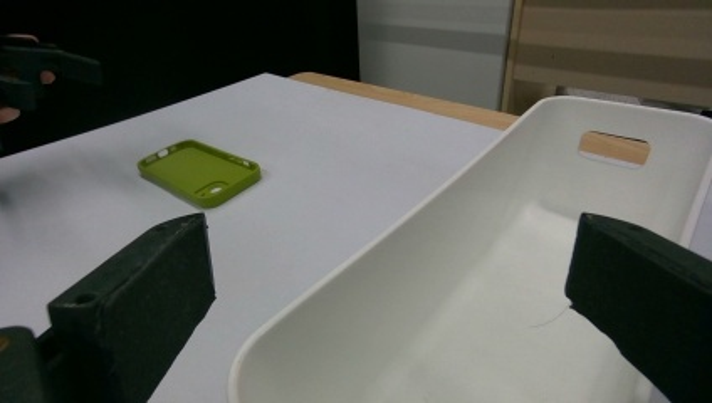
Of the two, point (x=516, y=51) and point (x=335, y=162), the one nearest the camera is point (x=335, y=162).
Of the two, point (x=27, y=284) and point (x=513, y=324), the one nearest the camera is point (x=513, y=324).
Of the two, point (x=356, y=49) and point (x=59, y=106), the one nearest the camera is point (x=59, y=106).
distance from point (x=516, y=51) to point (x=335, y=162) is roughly 50.9in
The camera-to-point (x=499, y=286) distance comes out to 9.5in.
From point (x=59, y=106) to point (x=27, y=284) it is 32.5in.
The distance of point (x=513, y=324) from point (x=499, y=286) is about 1.2in.
